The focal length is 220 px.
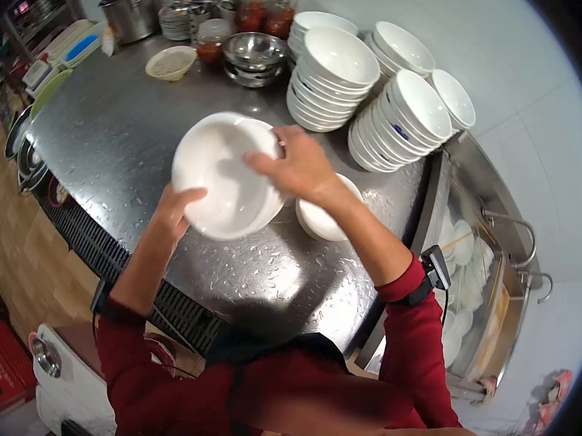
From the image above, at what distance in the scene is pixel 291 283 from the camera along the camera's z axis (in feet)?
1.609

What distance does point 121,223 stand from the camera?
16.77 inches

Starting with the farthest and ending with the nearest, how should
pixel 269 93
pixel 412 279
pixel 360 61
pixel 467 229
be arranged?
1. pixel 467 229
2. pixel 269 93
3. pixel 360 61
4. pixel 412 279

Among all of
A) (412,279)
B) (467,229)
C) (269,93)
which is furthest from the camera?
(467,229)

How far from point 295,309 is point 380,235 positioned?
1.028 ft

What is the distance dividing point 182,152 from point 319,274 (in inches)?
15.36

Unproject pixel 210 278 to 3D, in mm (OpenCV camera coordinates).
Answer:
(-174, 132, 454)

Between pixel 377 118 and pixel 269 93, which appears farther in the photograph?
pixel 269 93

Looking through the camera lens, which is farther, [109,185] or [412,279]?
[109,185]

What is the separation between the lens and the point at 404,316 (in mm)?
254

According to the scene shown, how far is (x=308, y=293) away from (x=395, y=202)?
0.363 m

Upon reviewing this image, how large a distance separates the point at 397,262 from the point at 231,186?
0.266 m

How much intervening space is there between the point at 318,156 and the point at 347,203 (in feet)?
0.219

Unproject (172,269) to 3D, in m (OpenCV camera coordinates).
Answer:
(-0.266, 0.116, 0.442)

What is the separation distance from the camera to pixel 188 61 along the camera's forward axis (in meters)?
0.488

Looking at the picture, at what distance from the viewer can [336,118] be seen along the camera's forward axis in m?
0.494

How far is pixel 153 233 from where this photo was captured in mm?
278

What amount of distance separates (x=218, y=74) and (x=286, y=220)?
539 millimetres

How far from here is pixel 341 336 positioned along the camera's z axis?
19.20 inches

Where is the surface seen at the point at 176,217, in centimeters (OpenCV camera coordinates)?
(-17.1, -0.2, 30.4)

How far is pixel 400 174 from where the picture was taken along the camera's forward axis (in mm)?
634

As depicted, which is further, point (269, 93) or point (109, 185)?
point (269, 93)

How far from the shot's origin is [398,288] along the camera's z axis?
0.265 metres
